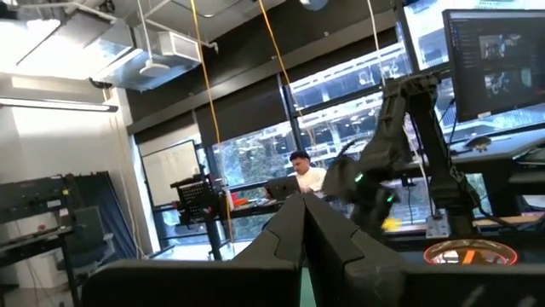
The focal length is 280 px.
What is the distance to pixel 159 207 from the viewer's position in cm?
421.3

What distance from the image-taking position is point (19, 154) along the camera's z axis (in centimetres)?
335.5

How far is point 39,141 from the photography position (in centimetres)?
349.7

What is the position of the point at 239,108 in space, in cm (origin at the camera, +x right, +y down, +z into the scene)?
(-47.6, -64.3, 372.3)

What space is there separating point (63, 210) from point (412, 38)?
160.20 inches

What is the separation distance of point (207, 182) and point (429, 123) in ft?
6.990

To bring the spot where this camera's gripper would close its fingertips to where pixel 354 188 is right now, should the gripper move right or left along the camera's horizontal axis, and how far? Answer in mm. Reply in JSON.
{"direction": "right", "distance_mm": 115}

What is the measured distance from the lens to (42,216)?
2649 mm

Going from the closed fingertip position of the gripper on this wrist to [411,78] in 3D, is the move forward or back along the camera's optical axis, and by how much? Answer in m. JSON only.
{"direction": "forward", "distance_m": 0.470}

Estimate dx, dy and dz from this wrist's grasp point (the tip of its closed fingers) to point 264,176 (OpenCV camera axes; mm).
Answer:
(-152, 243, 3589)

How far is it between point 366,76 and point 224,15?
6.117 feet

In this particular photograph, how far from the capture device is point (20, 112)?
133.82 inches

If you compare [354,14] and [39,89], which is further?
[39,89]

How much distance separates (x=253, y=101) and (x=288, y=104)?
1.575ft

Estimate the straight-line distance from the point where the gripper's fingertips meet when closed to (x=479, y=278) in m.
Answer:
0.076

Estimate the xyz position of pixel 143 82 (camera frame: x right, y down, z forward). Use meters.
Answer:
(-1.908, -1.075, 3.977)

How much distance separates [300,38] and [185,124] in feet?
6.611

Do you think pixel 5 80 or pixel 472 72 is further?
pixel 5 80

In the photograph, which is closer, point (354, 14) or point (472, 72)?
point (472, 72)

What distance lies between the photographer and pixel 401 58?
301.6 cm

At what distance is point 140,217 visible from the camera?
427.0 cm

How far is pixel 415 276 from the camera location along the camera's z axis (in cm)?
3.5

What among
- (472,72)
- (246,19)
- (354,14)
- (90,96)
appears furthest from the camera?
(90,96)

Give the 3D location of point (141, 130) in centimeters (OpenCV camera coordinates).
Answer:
(-210.0, -41.6, 432.6)

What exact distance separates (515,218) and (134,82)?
4.371 metres

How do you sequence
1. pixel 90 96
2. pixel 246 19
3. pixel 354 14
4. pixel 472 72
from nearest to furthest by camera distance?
pixel 472 72 → pixel 354 14 → pixel 246 19 → pixel 90 96

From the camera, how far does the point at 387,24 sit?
9.911 feet
